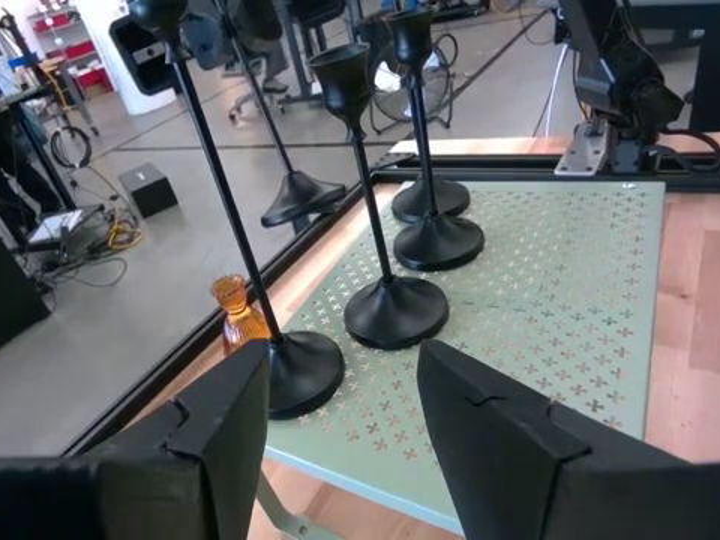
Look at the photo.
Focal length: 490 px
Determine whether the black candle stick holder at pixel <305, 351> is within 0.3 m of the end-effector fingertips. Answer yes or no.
yes
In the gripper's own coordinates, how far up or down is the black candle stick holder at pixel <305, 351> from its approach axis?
down by 0.088 m
